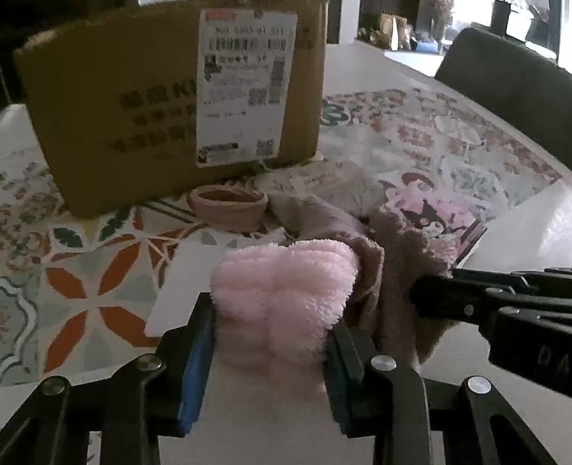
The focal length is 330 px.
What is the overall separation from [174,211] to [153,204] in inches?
0.88

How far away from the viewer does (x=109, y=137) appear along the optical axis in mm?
205

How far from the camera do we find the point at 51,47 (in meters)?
0.143

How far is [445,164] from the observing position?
0.330 metres

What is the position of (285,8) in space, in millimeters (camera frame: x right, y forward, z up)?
(2, 198, 162)

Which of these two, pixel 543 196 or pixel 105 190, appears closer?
pixel 105 190

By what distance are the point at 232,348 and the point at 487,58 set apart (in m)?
0.693

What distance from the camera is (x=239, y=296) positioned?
4.18 inches

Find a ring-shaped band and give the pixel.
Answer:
(229, 206)

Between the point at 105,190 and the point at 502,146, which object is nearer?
the point at 105,190

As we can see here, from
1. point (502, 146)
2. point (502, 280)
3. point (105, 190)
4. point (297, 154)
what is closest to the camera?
point (502, 280)

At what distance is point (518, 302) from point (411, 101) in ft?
1.437

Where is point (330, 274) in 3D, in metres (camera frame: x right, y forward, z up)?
(0.014, 0.102, -0.013)

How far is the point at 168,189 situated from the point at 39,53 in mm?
153

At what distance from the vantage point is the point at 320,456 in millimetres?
136

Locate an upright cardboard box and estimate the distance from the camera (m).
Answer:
[173,96], 0.209 m

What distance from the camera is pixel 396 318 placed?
15.0cm

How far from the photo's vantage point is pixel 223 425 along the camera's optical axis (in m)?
0.146

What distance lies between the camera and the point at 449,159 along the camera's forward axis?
33.8 centimetres
